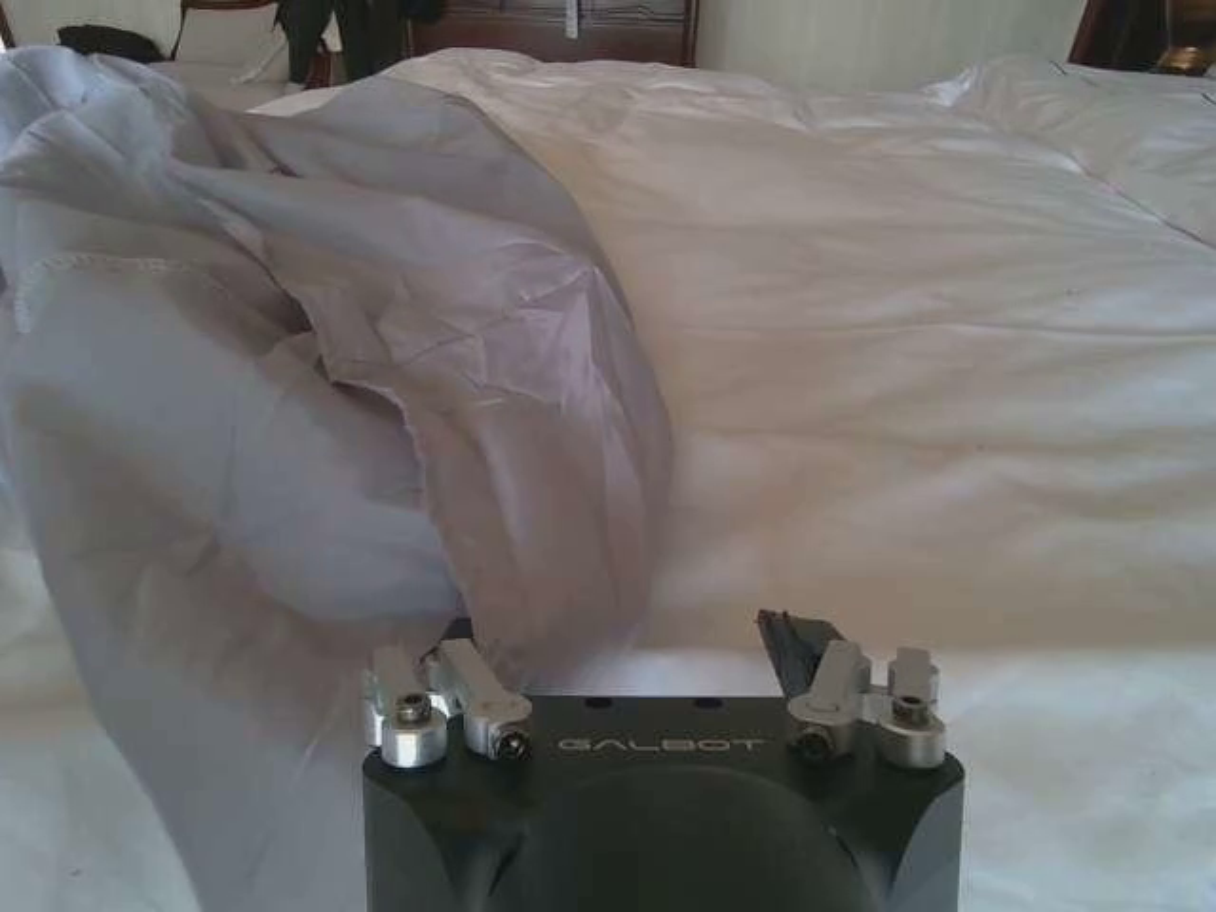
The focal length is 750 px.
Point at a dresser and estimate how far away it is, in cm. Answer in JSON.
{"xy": [546, 29], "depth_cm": 289.9}
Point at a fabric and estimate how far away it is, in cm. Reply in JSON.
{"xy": [331, 407], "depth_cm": 24.7}
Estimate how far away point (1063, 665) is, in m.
0.23
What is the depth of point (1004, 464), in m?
0.32
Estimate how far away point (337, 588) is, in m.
0.23
